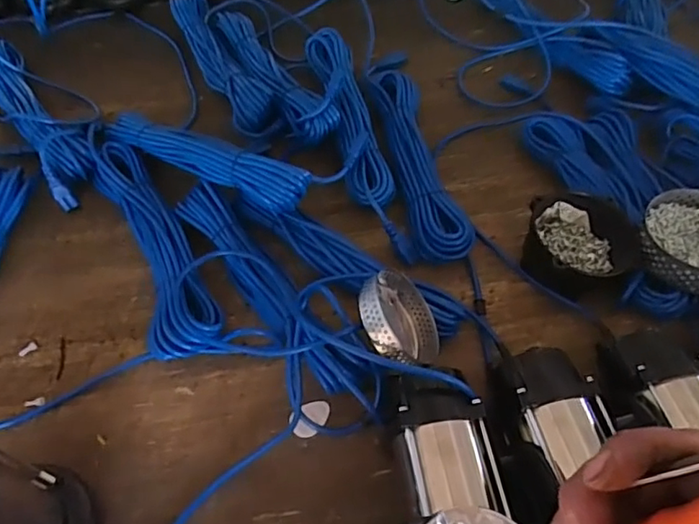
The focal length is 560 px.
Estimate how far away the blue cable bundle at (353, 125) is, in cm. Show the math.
Endpoints: (318, 30), (379, 205)
Actual span ≈ 27.2 cm
Span in the image = sqrt((379 - 318)^2 + (205 - 30)^2) = 185 px
Depth = focal length * actual span / span in the image = 560 * 27.2 / 185 = 82.3 cm
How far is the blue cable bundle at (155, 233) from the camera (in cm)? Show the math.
Endpoints: (119, 142), (188, 355)
Actual span ≈ 28.8 cm
Span in the image = sqrt((188 - 119)^2 + (355 - 142)^2) = 224 px
Depth = focal length * actual span / span in the image = 560 * 28.8 / 224 = 72.0 cm
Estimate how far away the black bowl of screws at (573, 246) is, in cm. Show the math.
Endpoints: (521, 253), (641, 253)
Actual span ≈ 15.2 cm
Span in the image = 641 - 521 = 120 px
Depth = focal length * actual span / span in the image = 560 * 15.2 / 120 = 70.9 cm
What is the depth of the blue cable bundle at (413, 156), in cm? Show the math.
Endpoints: (388, 70), (452, 260)
Actual span ≈ 29.0 cm
Span in the image = sqrt((452 - 388)^2 + (260 - 70)^2) = 200 px
Depth = focal length * actual span / span in the image = 560 * 29.0 / 200 = 81.2 cm
